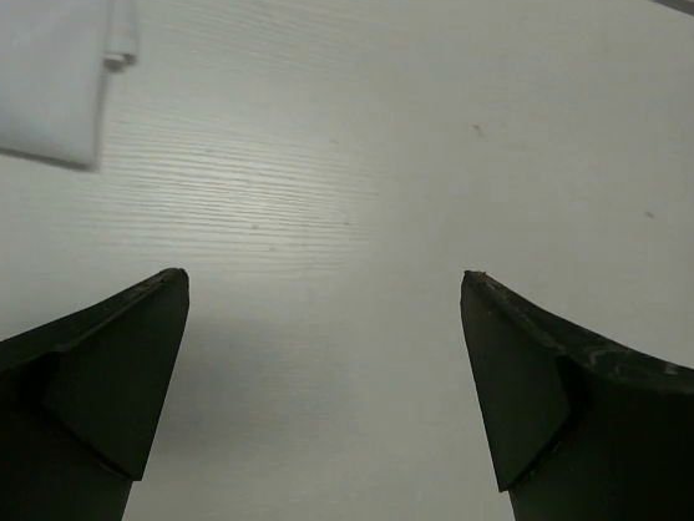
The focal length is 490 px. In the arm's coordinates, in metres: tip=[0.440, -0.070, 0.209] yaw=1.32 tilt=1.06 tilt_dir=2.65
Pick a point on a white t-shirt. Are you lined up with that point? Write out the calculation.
White t-shirt: pixel (26, 35)
Going straight down, the gripper lands at: (225, 285)
Gap right in the picture ≈ -0.126 m
Gap up in the picture ≈ 0.153 m
Picture right, in the arm's axes = (cos(yaw), sin(yaw)) = (cos(1.32), sin(1.32)) = (0.248, 0.969)
Picture up, in the arm's axes = (-sin(yaw), cos(yaw)) = (-0.969, 0.248)
Move = gap right * picture right + gap up * picture up = -0.126 * (0.248, 0.969) + 0.153 * (-0.969, 0.248) = (-0.180, -0.084) m
Goal = tip + move = (0.440, -0.070) + (-0.180, -0.084) = (0.260, -0.154) m
Length of the move = sqrt((-0.180)^2 + (-0.084)^2) = 0.199 m
Lined up (within 0.02 m)? 0.199 >= 0.02, so no
